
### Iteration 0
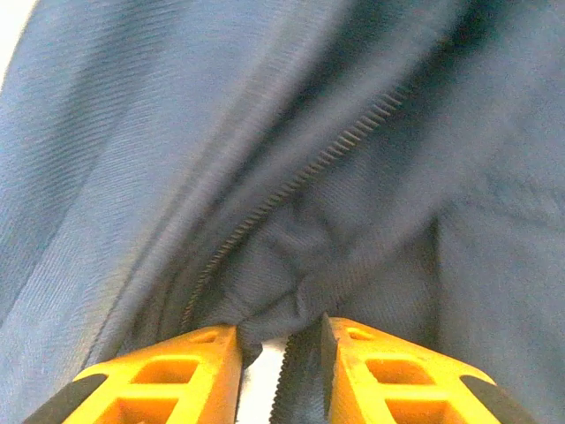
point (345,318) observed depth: 4 in
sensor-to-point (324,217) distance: 3 in

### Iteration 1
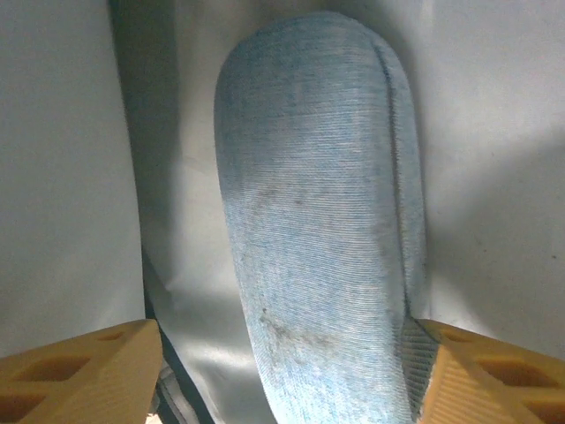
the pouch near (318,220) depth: 4 in
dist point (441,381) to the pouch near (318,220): 2 in

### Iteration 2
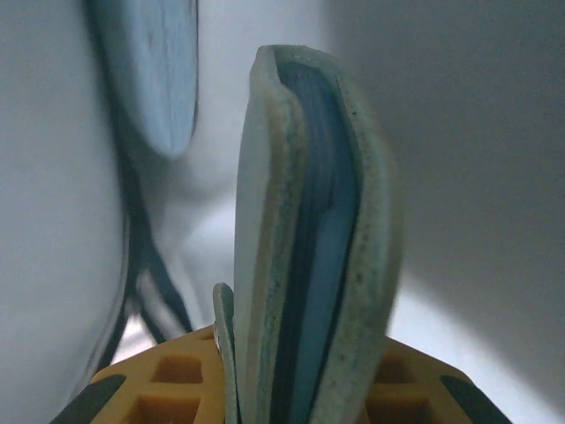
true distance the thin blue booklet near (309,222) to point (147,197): 9 in

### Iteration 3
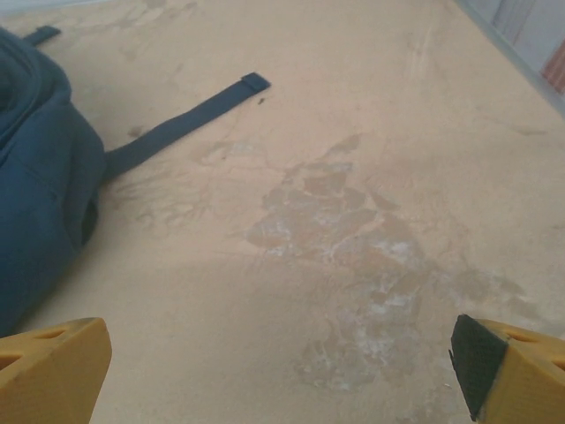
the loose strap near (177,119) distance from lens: 11 in
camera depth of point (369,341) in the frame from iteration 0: 3 in
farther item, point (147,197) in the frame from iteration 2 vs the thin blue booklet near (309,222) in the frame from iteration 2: point (147,197) in the frame from iteration 2
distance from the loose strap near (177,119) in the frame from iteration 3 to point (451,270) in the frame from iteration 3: 9 in
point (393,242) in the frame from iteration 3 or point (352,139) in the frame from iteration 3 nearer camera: point (393,242) in the frame from iteration 3
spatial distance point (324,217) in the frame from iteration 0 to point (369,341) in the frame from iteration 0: 1 in
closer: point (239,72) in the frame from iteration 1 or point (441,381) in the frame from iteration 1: point (441,381) in the frame from iteration 1
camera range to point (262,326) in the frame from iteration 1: 5 in
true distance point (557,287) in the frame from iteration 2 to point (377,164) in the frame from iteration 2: 4 in
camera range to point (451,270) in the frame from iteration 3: 8 in
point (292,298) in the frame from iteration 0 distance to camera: 3 in
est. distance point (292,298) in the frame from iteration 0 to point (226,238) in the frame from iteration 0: 1 in
